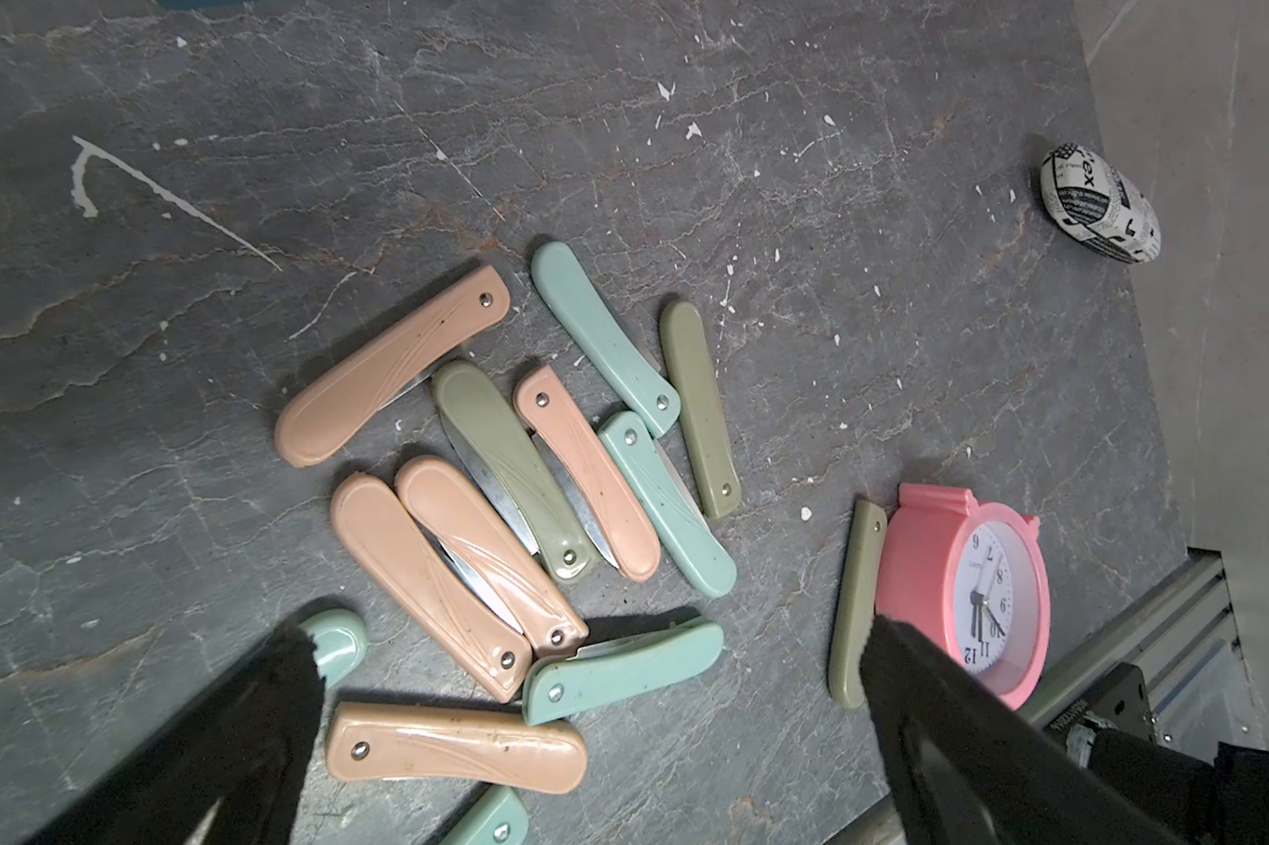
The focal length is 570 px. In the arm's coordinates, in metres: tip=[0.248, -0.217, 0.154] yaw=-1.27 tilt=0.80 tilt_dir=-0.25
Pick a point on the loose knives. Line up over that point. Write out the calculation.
Loose knives: at (507, 464)
Where the gripper would land: (427, 556)
Offset right in the picture ≈ 0.031 m
Offset up in the picture ≈ 0.031 m
Picture right, in the arm's axes = (cos(yaw), sin(yaw)) = (cos(-1.27), sin(-1.27)) = (0.296, -0.955)
Picture up, in the arm's axes = (-sin(yaw), cos(yaw)) = (0.955, 0.296)
Move = offset right × picture right + offset up × picture up = 0.031 × (0.296, -0.955) + 0.031 × (0.955, 0.296) = (0.039, -0.020) m
Target = tip + move = (0.248, -0.217) + (0.039, -0.020) = (0.287, -0.237) m
Length of the move = √(0.039² + (-0.020)²) = 0.044 m
Lined up before the move (within 0.02 m)? 0.044 ≥ 0.02, so no
